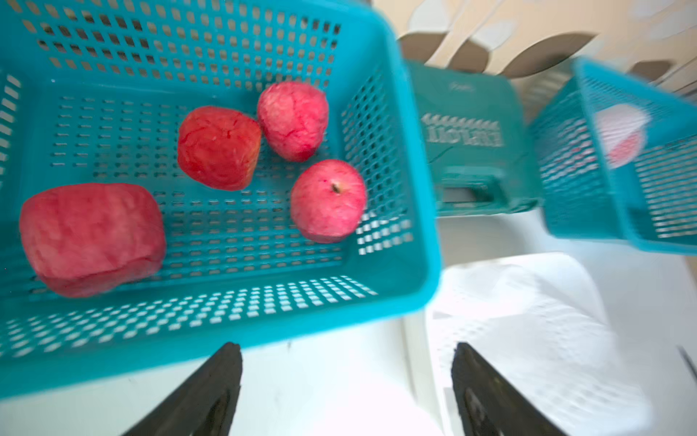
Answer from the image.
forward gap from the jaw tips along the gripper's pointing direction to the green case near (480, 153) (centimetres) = 24.6
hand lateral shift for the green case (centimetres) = 16.8 right
